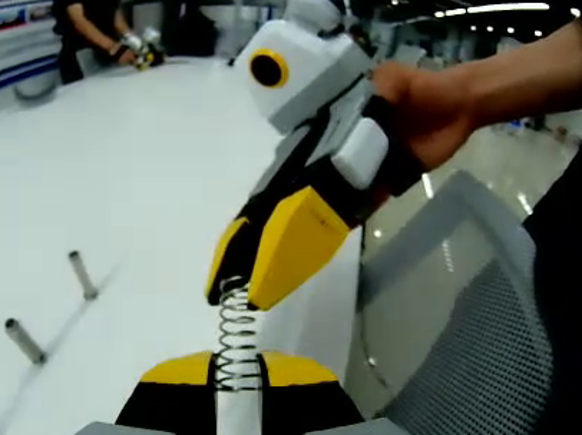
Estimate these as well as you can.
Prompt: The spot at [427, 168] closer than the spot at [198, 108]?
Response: Yes.

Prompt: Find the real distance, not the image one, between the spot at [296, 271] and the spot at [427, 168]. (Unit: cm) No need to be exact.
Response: 15 centimeters.

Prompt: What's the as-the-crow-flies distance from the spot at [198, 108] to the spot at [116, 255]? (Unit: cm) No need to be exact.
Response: 55 centimeters.

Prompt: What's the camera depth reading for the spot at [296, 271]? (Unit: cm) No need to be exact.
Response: 12 centimeters.

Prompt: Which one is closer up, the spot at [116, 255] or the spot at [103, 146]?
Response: The spot at [116, 255].

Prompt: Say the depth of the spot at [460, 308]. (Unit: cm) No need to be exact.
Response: 22 centimeters.

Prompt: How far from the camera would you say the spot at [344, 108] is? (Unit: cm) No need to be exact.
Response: 16 centimeters.

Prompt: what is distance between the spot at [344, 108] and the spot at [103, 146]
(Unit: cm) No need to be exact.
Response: 52 centimeters.

